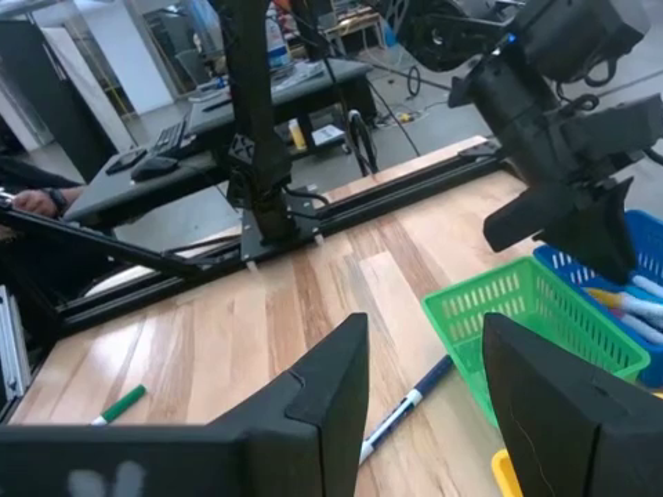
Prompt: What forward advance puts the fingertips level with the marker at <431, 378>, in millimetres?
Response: Looks like 226 millimetres.

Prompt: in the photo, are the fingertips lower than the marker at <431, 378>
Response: No.

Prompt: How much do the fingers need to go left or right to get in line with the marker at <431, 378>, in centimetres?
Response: 3.1 centimetres right, more or less.

